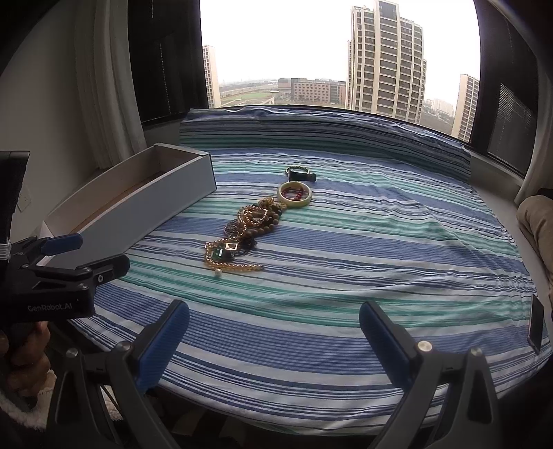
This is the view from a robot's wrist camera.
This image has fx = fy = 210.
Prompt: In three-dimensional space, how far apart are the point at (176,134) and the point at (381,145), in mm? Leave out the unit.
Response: 829

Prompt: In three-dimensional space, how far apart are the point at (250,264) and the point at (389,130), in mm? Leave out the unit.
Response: 662

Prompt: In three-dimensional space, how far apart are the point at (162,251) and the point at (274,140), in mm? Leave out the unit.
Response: 552

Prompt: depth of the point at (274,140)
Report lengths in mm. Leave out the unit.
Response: 706

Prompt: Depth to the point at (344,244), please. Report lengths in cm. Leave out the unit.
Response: 36.3

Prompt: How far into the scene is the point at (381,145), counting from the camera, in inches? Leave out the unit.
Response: 24.9

